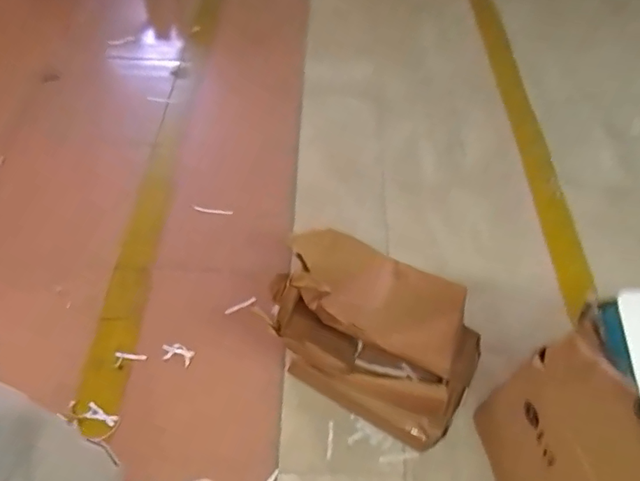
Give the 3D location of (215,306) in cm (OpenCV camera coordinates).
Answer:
(-29.7, 18.7, 137.7)

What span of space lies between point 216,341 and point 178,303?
17.9cm

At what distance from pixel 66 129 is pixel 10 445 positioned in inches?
93.66

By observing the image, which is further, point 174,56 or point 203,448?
point 174,56

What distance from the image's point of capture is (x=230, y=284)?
146.1 cm

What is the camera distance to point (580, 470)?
2.634 feet

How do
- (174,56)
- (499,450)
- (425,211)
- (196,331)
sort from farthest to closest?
1. (174,56)
2. (425,211)
3. (196,331)
4. (499,450)

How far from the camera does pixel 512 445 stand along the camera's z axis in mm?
1004

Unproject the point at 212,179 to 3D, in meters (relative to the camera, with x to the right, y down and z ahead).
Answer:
(-0.536, -0.305, 2.423)

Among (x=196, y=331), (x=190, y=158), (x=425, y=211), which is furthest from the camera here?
(x=190, y=158)

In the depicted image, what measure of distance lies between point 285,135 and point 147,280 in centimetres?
121.1

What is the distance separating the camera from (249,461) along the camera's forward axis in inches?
44.93

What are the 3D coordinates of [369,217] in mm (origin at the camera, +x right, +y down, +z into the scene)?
(212, -98, 2083)

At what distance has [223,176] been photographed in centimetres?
243.6

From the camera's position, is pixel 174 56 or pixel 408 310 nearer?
pixel 408 310

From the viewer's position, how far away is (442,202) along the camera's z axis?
1906 mm

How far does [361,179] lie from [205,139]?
2.753 ft

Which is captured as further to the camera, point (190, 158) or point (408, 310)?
point (190, 158)

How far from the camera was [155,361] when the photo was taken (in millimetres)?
1272

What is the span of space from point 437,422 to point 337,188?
1.335 m

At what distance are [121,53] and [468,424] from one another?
79.95 inches

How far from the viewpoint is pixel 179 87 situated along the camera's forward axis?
1919mm

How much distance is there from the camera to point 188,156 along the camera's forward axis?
2.437m
